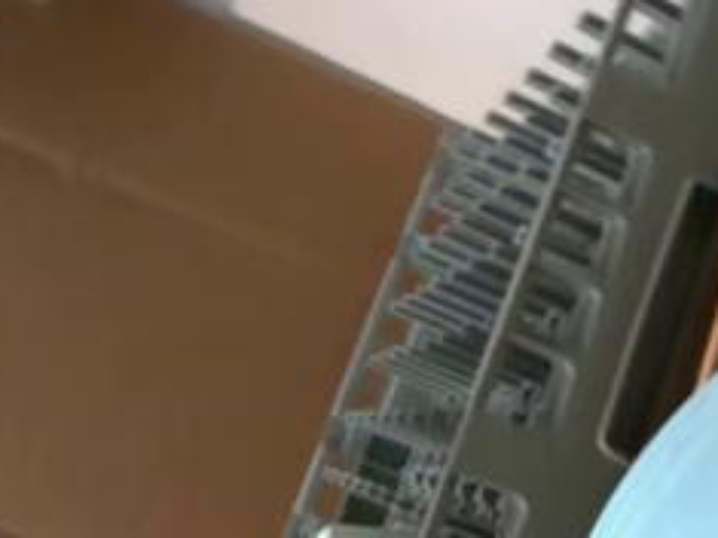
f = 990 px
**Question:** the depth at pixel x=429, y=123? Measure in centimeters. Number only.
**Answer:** 118.1

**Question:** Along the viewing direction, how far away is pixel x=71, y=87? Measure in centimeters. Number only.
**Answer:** 112.7

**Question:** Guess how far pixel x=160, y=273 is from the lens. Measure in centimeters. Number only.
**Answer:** 111.3

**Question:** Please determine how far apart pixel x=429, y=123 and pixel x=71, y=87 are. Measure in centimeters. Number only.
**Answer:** 38.2

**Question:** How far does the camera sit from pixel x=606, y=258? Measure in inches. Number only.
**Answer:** 19.0

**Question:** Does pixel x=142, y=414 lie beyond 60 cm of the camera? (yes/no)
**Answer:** Yes

